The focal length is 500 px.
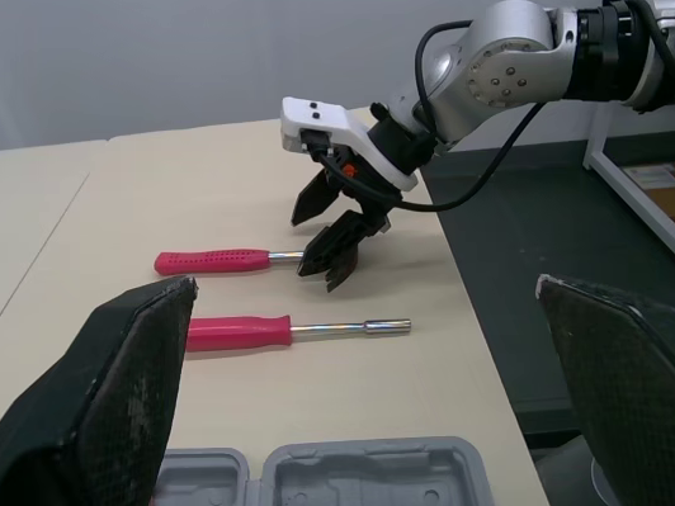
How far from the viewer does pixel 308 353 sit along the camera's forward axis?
0.357m

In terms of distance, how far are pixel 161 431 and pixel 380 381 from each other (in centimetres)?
26.8

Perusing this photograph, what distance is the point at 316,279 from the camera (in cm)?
41.9

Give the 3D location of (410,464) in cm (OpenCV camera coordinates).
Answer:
(4.0, 11.5, 27.1)

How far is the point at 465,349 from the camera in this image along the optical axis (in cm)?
35.3

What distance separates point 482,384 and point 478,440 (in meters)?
0.042

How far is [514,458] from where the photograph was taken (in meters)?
0.287

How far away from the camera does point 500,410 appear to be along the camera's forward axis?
12.28 inches

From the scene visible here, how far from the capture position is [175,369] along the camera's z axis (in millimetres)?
89

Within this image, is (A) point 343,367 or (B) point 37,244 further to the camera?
(B) point 37,244

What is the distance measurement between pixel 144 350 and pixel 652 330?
7.3cm

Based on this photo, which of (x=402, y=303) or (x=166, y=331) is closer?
(x=166, y=331)

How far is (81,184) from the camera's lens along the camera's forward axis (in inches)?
22.60

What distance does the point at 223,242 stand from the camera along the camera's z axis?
0.465m

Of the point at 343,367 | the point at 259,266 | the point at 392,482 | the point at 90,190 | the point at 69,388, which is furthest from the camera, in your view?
the point at 90,190

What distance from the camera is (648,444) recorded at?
70 millimetres

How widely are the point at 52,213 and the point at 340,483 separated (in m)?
0.435

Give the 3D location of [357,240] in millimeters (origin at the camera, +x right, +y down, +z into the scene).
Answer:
(16, -10, 398)

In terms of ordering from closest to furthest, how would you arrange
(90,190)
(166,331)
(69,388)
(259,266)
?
1. (69,388)
2. (166,331)
3. (259,266)
4. (90,190)

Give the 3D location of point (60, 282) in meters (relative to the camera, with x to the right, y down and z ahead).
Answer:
(-0.248, 0.026, 0.438)

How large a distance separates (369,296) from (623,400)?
12.74 inches

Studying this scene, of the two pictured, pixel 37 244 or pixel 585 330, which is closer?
pixel 585 330

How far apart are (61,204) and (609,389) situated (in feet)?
1.913
